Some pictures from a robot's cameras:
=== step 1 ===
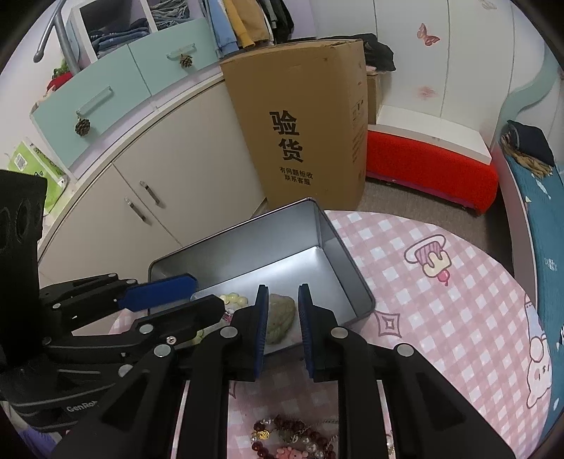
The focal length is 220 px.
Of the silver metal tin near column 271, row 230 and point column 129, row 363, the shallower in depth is point column 129, row 363.
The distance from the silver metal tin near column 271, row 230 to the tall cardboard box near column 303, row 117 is 61 centimeters.
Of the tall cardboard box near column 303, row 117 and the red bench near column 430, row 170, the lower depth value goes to the tall cardboard box.
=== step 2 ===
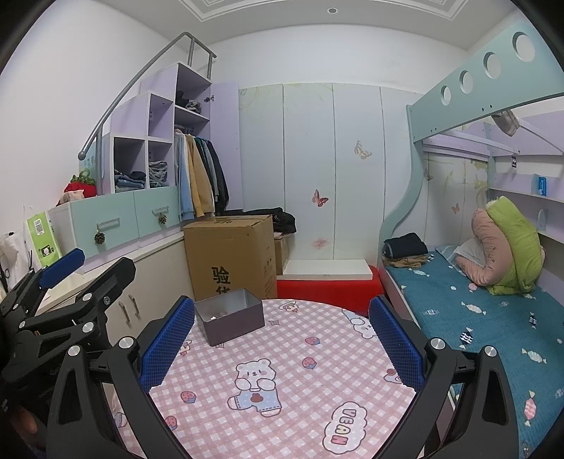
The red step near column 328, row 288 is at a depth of 144 centimeters.
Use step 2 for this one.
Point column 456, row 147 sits 128 centimeters from the camera.
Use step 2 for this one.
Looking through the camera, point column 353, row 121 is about 147 centimeters away.
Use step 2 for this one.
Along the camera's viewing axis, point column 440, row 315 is 80 centimeters out.
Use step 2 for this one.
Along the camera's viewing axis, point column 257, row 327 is 48 centimeters out.
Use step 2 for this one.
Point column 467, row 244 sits 116 centimeters from the camera.
